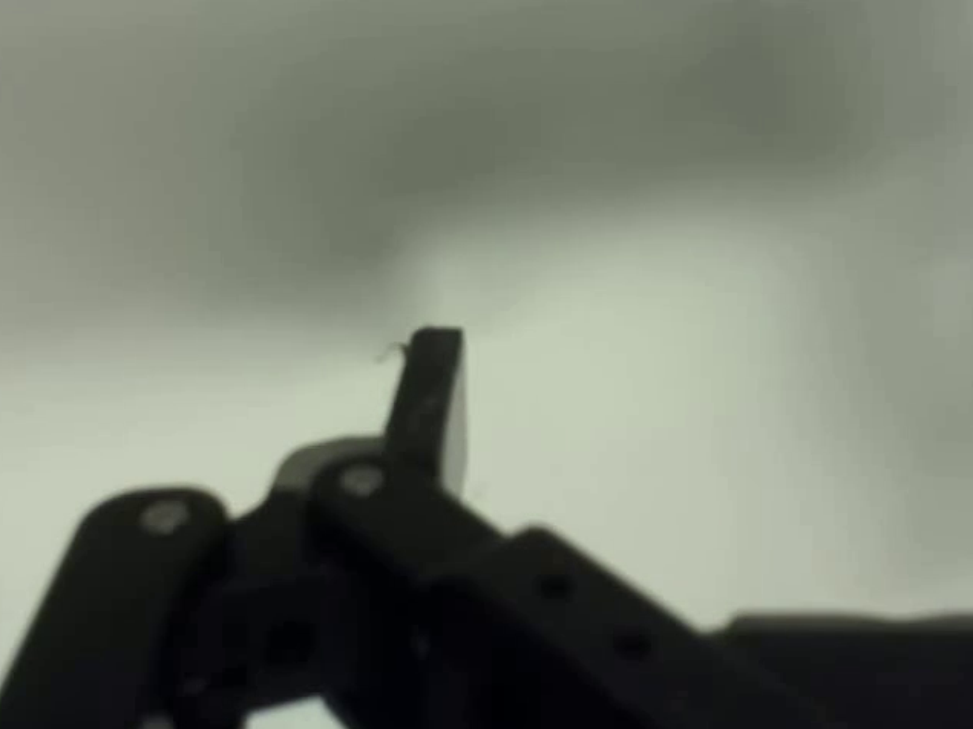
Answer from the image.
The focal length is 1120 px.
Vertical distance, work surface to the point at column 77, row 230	0.0 centimeters.
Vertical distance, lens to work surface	16.9 centimeters.
